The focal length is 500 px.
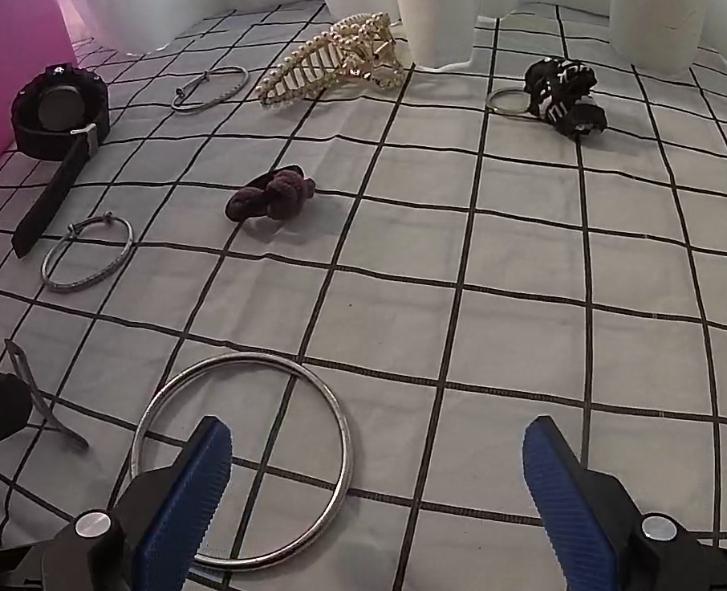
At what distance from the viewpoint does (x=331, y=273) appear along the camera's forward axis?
182 mm

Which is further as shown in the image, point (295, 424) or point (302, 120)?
point (302, 120)

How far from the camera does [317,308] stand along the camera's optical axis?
17.3cm

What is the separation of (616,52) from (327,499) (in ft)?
1.044

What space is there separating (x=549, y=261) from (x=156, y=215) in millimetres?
172

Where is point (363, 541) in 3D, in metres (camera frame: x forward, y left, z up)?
(0.124, 0.000, -0.067)

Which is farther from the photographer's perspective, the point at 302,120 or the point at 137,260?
the point at 302,120

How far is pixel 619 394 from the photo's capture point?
0.139 metres

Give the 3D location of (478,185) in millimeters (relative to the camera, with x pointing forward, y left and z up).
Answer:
(203, -49, 47)

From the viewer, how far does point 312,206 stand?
0.668 ft

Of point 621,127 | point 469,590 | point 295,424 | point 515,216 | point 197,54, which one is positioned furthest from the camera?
point 197,54

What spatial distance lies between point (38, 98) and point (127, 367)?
20.7 cm

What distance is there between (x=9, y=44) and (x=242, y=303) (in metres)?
0.310

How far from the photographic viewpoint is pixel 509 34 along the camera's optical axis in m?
0.295

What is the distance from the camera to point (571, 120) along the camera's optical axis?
20.9 centimetres

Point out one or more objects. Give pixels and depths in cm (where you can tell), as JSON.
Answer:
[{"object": "large plain silver bangle", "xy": [243, 459]}, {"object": "bed", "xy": [616, 325], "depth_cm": 15.5}]

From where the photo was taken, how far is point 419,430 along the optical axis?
0.142 meters

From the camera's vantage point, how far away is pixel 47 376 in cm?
16.9
